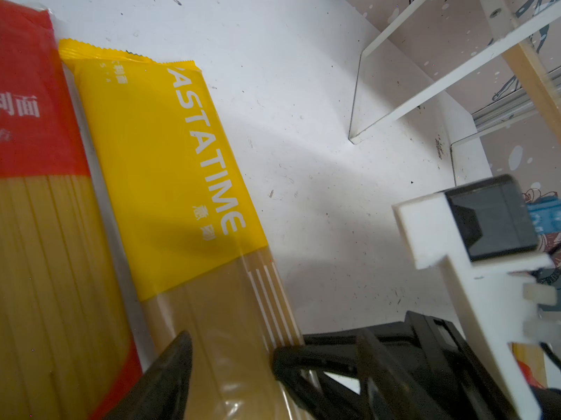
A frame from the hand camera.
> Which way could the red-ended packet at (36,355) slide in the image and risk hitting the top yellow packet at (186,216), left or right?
right
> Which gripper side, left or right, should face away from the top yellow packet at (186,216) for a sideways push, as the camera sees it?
right
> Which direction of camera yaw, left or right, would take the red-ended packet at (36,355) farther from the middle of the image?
right
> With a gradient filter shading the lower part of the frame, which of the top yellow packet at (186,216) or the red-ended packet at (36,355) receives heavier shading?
the red-ended packet
